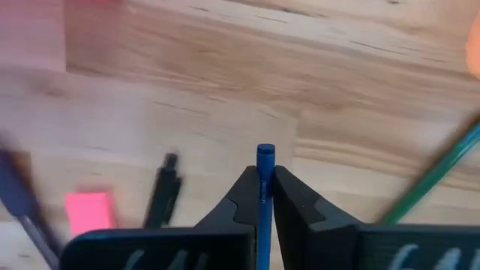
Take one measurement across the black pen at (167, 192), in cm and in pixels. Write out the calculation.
Real size: about 1.3 cm
Endpoints: (153, 189), (177, 195)
Size in pixels = sqrt((177 - 153)^2 + (195 - 189)^2) = 25 px
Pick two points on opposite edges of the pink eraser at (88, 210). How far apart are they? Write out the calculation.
Real size: about 2.7 cm
Endpoints: (67, 215), (114, 205)
Size in pixels = sqrt((114 - 67)^2 + (215 - 205)^2) = 48 px
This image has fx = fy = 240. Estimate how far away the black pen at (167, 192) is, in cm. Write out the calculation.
Distance = focal length * real size / size in pixels = 240 * 1.3 / 25 = 12.5 cm
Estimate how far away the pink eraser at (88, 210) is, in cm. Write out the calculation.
Distance = focal length * real size / size in pixels = 240 * 2.7 / 48 = 13.5 cm
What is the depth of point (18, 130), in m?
0.12
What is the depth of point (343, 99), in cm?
12.7
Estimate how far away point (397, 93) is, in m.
0.13
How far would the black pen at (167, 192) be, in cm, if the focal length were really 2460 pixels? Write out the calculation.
Distance = focal length * real size / size in pixels = 2460 * 1.3 / 25 = 127.9 cm
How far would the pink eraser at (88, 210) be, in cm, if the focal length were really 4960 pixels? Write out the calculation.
Distance = focal length * real size / size in pixels = 4960 * 2.7 / 48 = 279.0 cm
